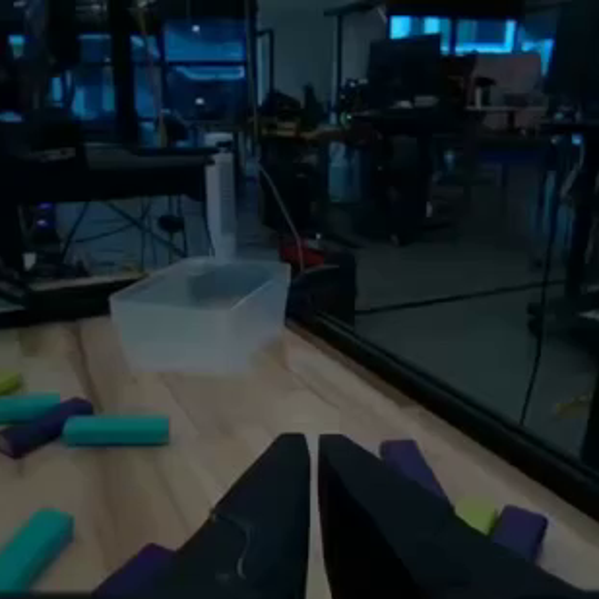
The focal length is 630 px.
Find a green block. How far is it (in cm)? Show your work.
Position in the image: (88, 429)
Edge pixels: (63, 431), (167, 431)
Size in the image = 167 - 63 = 104 px
True size ~ 7.7 cm
Distance from the camera = focal length * true size / size in the image = 630 * 7.7 / 104 = 46.6 cm
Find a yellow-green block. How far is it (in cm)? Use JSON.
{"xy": [2, 384], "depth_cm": 55.5}
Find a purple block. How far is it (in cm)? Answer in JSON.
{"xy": [28, 435], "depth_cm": 45.5}
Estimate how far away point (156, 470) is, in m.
0.431
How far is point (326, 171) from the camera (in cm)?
491.8
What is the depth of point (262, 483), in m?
0.083
